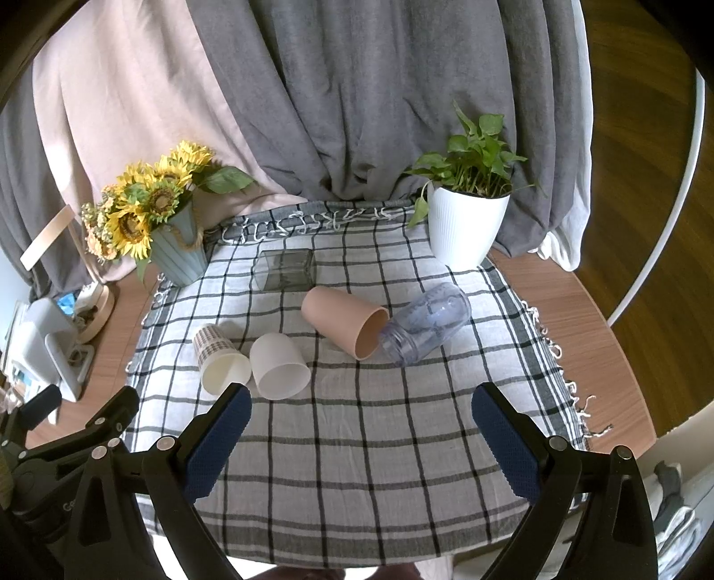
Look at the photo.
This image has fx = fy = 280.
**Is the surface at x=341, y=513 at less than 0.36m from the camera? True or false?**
True

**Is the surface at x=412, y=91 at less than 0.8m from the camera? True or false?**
True

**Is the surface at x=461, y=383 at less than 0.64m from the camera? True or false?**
True

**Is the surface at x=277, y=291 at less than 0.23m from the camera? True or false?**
False

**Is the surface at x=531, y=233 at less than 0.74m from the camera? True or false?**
True

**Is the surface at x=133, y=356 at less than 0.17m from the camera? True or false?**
False

